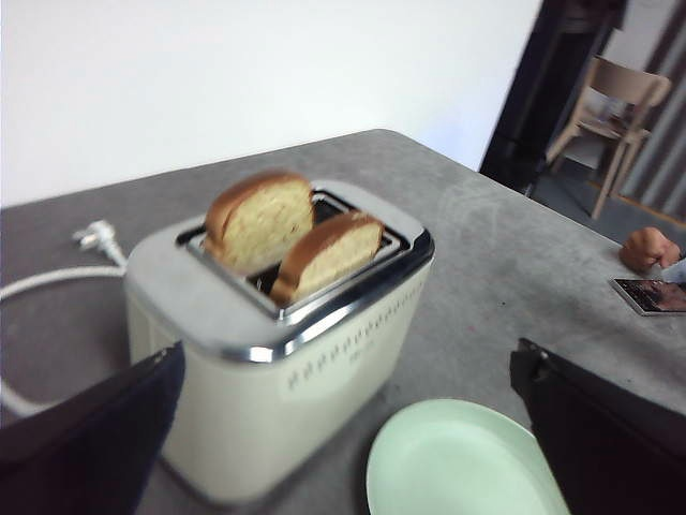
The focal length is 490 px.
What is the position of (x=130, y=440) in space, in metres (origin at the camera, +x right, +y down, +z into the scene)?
(-0.046, 0.038, 0.102)

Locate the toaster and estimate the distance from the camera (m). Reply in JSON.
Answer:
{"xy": [280, 376], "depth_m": 0.316}

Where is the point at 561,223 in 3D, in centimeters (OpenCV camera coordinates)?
(40.9, -6.7, 95.0)

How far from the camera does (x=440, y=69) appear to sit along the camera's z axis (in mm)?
1248

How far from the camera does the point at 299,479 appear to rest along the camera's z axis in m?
0.43

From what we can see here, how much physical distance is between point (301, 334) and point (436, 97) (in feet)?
3.72

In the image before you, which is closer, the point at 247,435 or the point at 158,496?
the point at 247,435

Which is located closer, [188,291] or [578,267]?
[188,291]

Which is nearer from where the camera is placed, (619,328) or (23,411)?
(23,411)

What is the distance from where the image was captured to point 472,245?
2.696 feet

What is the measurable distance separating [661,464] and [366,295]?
288 millimetres

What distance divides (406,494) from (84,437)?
391 millimetres

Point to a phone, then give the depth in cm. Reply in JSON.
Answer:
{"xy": [653, 295], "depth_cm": 77.8}

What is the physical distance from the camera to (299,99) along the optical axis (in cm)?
95.3

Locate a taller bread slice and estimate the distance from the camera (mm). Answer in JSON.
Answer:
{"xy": [259, 222], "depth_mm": 390}

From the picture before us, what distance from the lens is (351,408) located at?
1.501 feet

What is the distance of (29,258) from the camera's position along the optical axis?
23.58 inches

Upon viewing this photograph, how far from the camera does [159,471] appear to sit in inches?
16.43

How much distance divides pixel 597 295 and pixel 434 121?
77.2 cm

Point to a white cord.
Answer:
(43, 278)

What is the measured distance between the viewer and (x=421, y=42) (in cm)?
113.2
